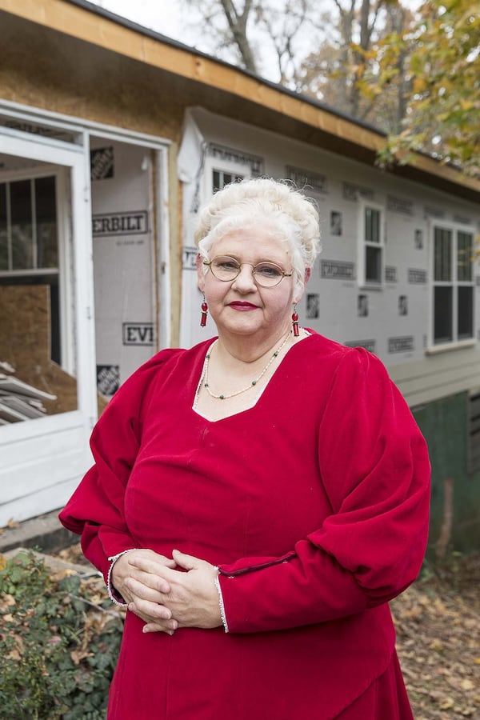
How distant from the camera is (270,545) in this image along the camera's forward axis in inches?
63.9

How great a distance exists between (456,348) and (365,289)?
11.0 feet

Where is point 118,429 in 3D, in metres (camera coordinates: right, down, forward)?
(-0.33, 0.19, 1.95)

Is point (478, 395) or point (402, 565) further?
point (478, 395)

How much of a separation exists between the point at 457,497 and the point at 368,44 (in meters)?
12.4

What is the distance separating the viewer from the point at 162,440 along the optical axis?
179cm

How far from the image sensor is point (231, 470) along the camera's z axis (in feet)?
5.39

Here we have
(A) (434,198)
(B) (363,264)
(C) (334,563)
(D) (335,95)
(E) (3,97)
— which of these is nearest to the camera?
(C) (334,563)

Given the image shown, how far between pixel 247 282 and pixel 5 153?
2.96 metres

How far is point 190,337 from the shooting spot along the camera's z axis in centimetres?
559

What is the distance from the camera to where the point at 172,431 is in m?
1.79

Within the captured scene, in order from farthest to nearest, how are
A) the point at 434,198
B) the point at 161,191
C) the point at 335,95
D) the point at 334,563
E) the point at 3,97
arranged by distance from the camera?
the point at 335,95 > the point at 434,198 > the point at 161,191 > the point at 3,97 > the point at 334,563

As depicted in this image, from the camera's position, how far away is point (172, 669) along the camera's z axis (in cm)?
167

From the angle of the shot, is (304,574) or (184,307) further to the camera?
(184,307)

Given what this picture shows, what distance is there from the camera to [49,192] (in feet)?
18.9

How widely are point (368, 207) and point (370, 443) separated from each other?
7467mm

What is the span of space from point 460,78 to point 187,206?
8.40ft

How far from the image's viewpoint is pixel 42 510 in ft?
14.9

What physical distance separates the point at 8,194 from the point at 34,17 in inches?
101

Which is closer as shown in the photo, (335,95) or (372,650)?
(372,650)

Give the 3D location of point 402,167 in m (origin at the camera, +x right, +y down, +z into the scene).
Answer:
(2.01, -2.38, 8.73)

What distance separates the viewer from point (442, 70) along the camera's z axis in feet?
19.9

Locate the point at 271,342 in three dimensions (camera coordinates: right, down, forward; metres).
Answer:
(0.08, -0.05, 1.84)
